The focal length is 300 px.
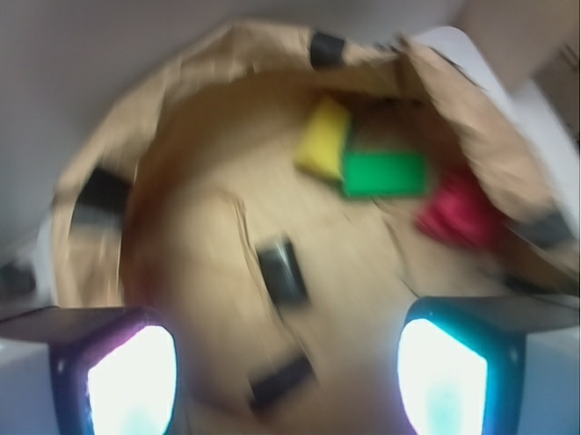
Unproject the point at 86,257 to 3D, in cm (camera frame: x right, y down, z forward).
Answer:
(-8.7, 1.6, 13.3)

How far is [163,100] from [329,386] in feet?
0.69

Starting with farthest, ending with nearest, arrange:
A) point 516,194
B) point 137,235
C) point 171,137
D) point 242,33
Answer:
1. point 137,235
2. point 171,137
3. point 242,33
4. point 516,194

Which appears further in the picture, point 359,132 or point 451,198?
point 359,132

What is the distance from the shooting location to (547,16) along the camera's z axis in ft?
0.51

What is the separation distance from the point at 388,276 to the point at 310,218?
0.07m

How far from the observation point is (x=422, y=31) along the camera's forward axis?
23.3cm

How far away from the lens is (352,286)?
218 mm

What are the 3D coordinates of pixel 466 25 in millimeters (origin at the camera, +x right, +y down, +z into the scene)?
(155, -160, 225)

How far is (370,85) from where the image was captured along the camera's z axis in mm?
167

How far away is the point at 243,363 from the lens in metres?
0.21

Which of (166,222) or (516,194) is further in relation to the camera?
(166,222)

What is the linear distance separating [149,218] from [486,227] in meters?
0.23

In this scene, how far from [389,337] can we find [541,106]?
21.9 cm

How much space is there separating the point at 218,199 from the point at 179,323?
9.9cm

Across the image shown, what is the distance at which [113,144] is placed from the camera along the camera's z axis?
0.14 m

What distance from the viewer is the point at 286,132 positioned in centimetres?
23.4

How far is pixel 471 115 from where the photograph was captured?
12.4cm

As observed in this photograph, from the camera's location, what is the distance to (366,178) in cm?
20.8

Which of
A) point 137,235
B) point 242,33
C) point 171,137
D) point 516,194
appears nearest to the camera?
point 516,194

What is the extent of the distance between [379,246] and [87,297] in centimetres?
18.4

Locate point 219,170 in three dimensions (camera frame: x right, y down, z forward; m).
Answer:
(-0.045, -0.040, 0.236)

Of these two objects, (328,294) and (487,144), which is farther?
(328,294)
